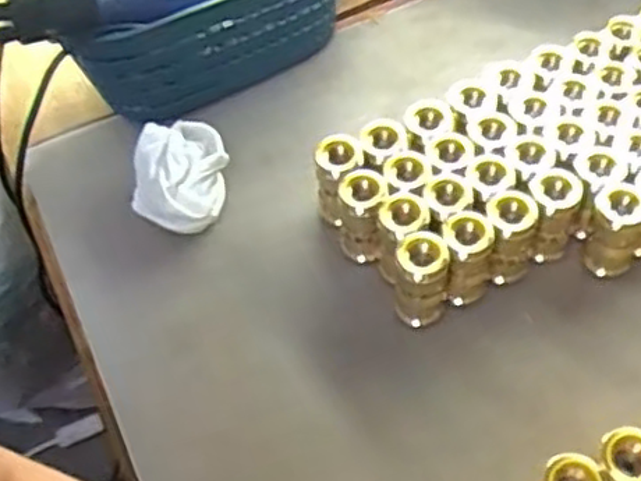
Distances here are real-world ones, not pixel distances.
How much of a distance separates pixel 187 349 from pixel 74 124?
22.3 cm

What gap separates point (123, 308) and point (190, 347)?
6.2cm

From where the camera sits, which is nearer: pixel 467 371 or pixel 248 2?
pixel 467 371

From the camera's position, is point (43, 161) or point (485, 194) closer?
point (485, 194)

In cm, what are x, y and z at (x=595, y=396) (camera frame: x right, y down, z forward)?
(16.3, 9.3, 49.9)

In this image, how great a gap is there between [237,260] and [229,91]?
15.5cm

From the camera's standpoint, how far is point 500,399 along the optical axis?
1.640ft

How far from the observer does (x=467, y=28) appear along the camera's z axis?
0.689 meters

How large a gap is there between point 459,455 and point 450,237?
12.6 centimetres

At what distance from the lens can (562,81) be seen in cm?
57.9

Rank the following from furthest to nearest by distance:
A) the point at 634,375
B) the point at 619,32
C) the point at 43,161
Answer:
the point at 43,161, the point at 619,32, the point at 634,375

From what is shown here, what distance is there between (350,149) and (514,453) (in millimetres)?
214

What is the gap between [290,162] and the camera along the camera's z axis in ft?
2.105

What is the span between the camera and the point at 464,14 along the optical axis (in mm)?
698

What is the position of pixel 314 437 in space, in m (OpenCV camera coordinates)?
(-0.003, 0.113, 0.495)

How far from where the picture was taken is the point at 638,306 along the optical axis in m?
0.538

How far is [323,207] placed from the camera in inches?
22.97

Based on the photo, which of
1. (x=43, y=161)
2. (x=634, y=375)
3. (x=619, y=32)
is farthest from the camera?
(x=43, y=161)

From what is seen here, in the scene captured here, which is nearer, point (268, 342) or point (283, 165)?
point (268, 342)

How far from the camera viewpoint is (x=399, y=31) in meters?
0.692

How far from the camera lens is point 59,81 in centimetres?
69.0

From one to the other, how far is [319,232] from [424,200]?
0.091 meters

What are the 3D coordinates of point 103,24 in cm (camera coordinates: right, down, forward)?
(-14.9, -14.9, 58.8)
